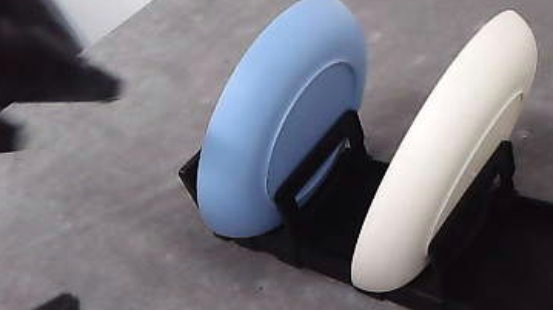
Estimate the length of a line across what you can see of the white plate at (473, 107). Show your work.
True span ≈ 17.6 cm
Opposite edges: (358, 286), (526, 27)
Span in pixels = √((526 - 358)² + (286 - 27)²) = 309 px
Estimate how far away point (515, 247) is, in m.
0.493
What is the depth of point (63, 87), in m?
0.380
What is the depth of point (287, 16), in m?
0.464
